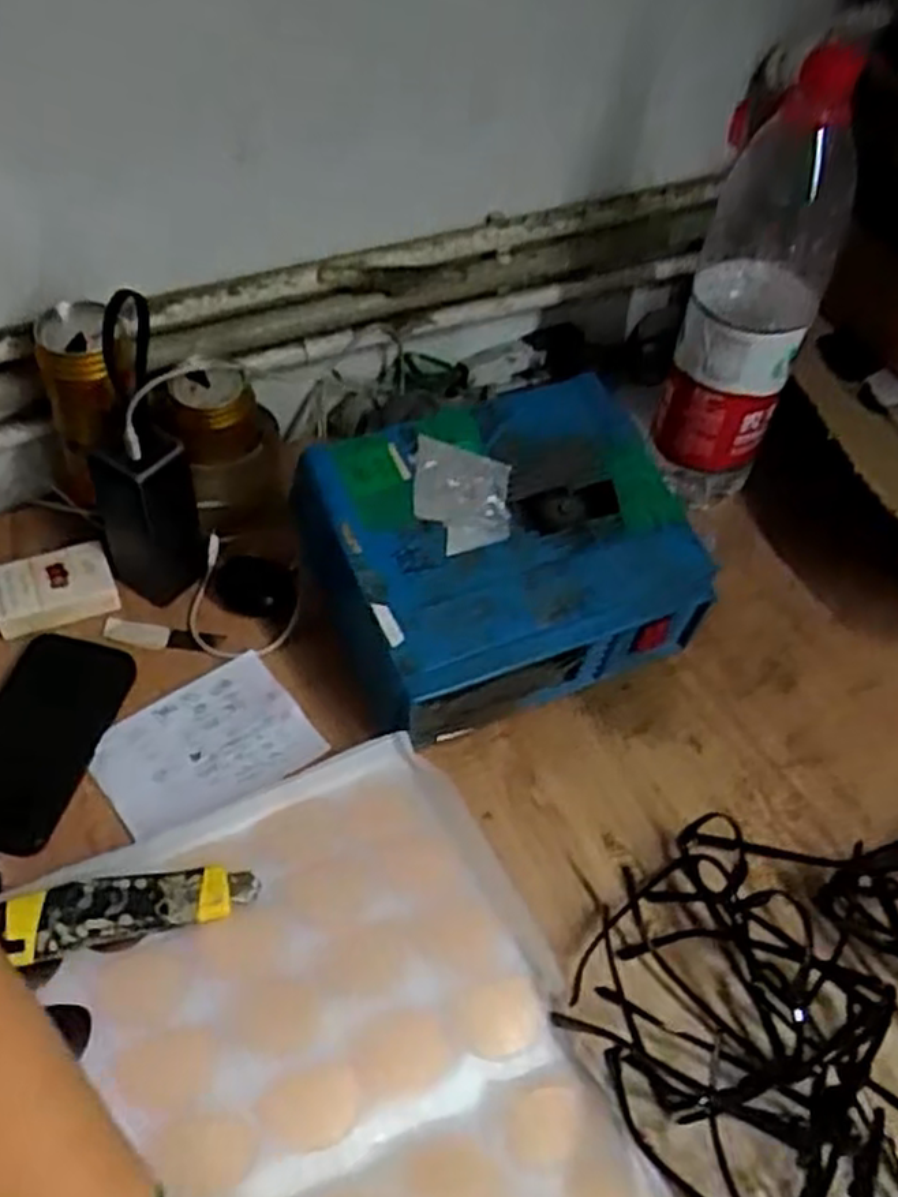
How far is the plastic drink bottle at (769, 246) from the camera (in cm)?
70.7
